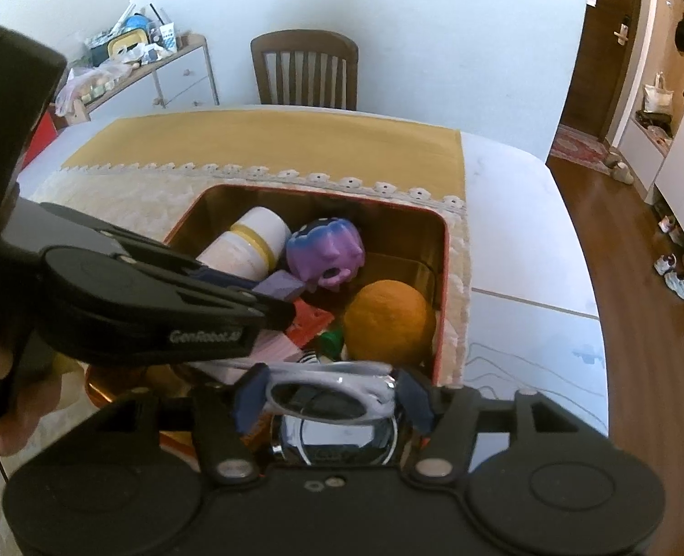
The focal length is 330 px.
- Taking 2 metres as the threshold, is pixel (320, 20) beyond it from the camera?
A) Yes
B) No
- B)
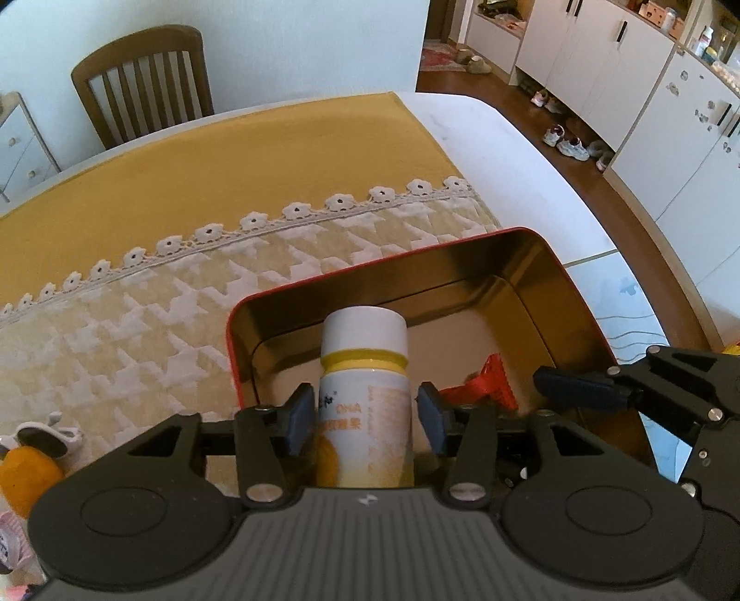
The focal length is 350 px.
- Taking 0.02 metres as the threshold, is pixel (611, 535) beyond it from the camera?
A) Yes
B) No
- A)
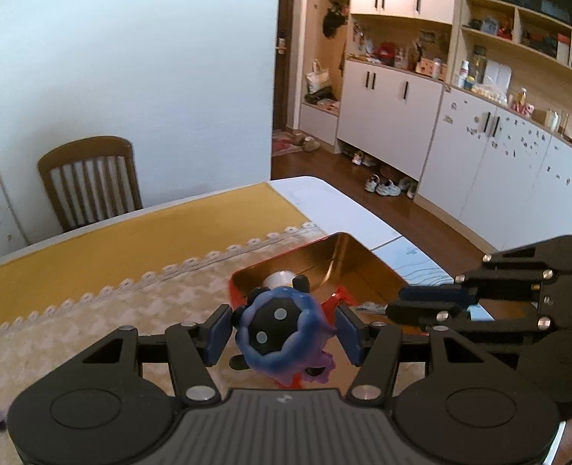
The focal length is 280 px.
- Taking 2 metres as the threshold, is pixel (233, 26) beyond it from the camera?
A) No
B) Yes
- A)
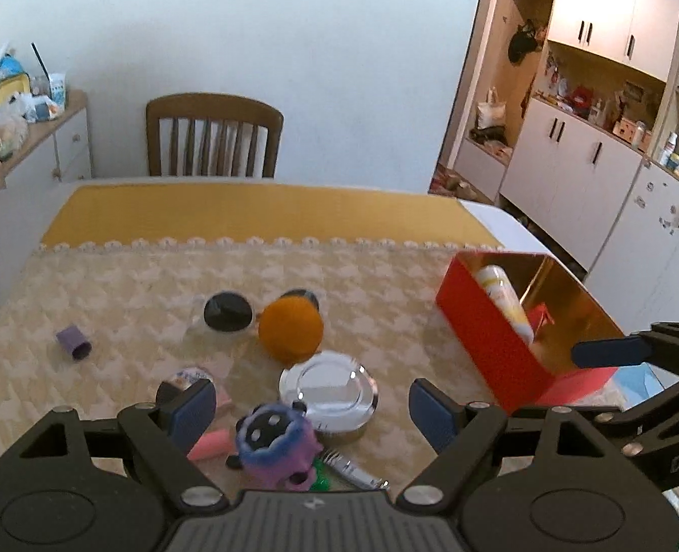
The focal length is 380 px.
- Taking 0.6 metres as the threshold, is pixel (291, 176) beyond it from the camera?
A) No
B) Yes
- B)
